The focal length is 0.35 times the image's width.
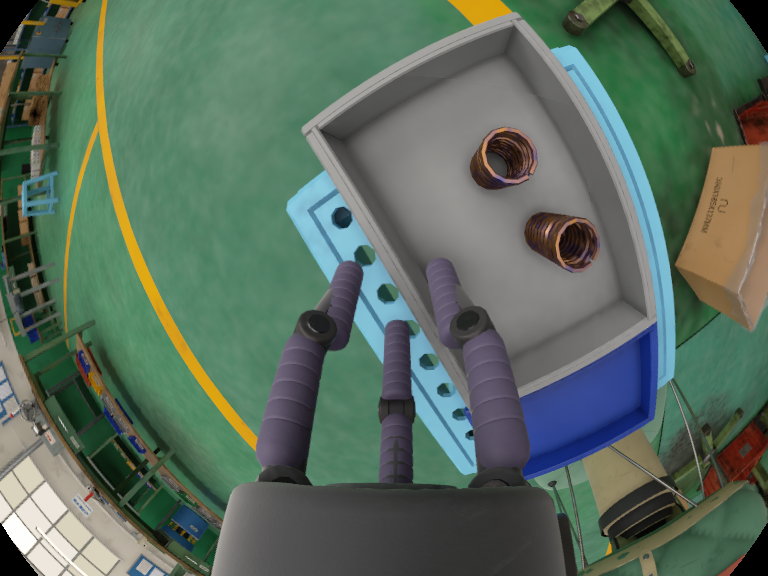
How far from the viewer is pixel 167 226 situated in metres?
0.77

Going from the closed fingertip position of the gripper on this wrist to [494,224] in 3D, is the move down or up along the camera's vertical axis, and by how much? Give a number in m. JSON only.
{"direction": "up", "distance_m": 0.046}

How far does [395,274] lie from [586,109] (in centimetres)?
13.5

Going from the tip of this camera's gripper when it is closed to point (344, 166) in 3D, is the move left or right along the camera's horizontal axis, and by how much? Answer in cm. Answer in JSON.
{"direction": "left", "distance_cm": 2.6}

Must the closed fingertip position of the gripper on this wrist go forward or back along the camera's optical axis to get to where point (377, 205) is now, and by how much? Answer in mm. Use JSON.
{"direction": "forward", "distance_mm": 20}

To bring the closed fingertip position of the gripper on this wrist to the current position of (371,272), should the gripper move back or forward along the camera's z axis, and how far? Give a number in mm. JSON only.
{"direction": "forward", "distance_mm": 52}

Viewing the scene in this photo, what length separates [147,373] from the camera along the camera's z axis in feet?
3.85

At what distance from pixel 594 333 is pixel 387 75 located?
0.626 ft

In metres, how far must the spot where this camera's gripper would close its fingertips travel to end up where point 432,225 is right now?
0.06

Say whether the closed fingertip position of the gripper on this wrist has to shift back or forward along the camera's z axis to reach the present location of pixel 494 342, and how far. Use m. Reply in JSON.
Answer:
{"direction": "back", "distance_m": 0.055}

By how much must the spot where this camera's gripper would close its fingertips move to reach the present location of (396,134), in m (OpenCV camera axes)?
(0.002, -0.101, 0.015)

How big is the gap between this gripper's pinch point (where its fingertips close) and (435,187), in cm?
7.5

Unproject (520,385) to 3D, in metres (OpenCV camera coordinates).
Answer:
(0.083, 0.059, 0.143)

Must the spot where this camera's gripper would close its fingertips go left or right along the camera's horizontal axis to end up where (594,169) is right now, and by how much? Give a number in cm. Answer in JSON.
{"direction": "right", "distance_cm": 11.1}

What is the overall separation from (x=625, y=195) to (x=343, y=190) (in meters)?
0.15

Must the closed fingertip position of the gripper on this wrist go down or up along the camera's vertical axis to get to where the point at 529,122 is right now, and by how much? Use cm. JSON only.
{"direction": "up", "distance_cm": 10.7}

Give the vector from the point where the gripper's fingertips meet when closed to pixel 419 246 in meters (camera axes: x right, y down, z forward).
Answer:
(0.016, -0.034, 0.034)

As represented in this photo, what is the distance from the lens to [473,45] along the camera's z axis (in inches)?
3.75

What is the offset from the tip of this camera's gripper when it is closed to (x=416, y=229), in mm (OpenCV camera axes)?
(14, -44, 31)

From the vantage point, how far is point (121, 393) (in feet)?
5.13
